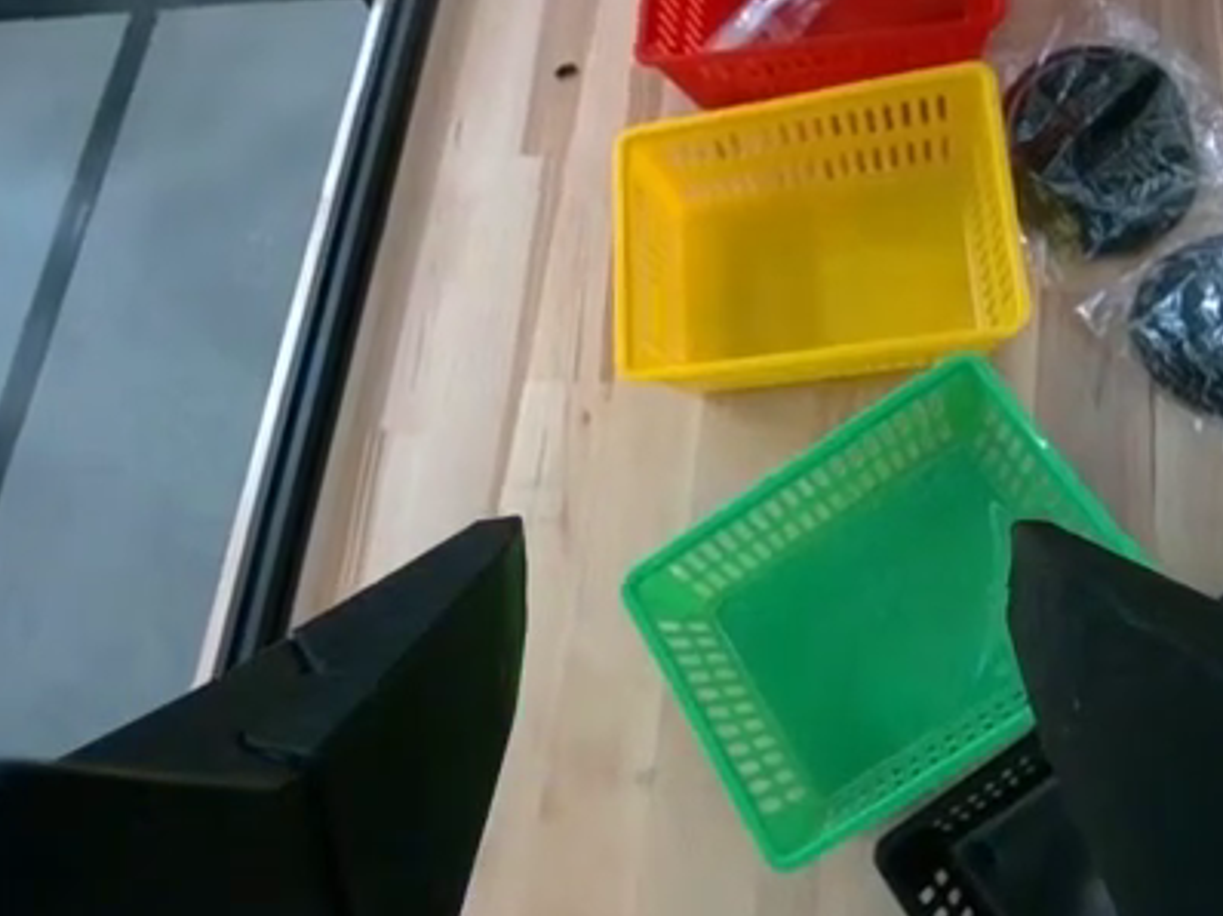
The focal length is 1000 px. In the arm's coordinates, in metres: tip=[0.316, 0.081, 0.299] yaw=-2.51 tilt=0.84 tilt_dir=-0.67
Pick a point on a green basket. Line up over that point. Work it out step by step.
Green basket: at (818, 604)
Spot straight below the gripper: (927, 784)
Gap right in the image ≈ -0.037 m
Gap up in the image ≈ 0.072 m
Image right, in the arm's axes = (cos(yaw), sin(yaw)) = (cos(-2.51), sin(-2.51)) = (-0.807, -0.590)
Image up, in the arm's axes = (-sin(yaw), cos(yaw)) = (0.590, -0.807)
Move = gap right × image right + gap up × image up = -0.037 × (-0.807, -0.590) + 0.072 × (0.590, -0.807) = (0.072, -0.036) m
New position = tip + move = (0.316, 0.081) + (0.072, -0.036) = (0.388, 0.045) m
Distance to move = √(0.072² + (-0.036)²) = 0.080 m
Already lined up (within 0.02 m)? 0.080 ≥ 0.02, so no
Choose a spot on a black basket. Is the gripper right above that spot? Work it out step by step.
Black basket: at (963, 880)
Spot straight below the gripper: (927, 784)
Gap right in the image ≈ 0.005 m
Gap up in the image ≈ -0.027 m
Image right, in the arm's axes = (cos(yaw), sin(yaw)) = (cos(-2.51), sin(-2.51)) = (-0.807, -0.590)
Image up, in the arm's axes = (-sin(yaw), cos(yaw)) = (0.590, -0.807)
Move = gap right × image right + gap up × image up = 0.005 × (-0.807, -0.590) + (-0.027) × (0.590, -0.807) = (-0.020, 0.019) m
New position = tip + move = (0.316, 0.081) + (-0.020, 0.019) = (0.296, 0.100) m
Distance to move = √((-0.020)² + 0.019²) = 0.028 m
Lined up (within 0.02 m)? 0.028 ≥ 0.02, so no
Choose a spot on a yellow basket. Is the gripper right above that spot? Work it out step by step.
Yellow basket: at (818, 262)
Spot straight below the gripper: (927, 784)
Gap right in the image ≈ -0.025 m
Gap up in the image ≈ 0.215 m
Image right, in the arm's axes = (cos(yaw), sin(yaw)) = (cos(-2.51), sin(-2.51)) = (-0.807, -0.590)
Image up, in the arm's axes = (-sin(yaw), cos(yaw)) = (0.590, -0.807)
Move = gap right × image right + gap up × image up = -0.025 × (-0.807, -0.590) + 0.215 × (0.590, -0.807) = (0.147, -0.159) m
New position = tip + move = (0.316, 0.081) + (0.147, -0.159) = (0.463, -0.078) m
Distance to move = √(0.147² + (-0.159)²) = 0.217 m
Lined up (within 0.02 m)? 0.217 ≥ 0.02, so no
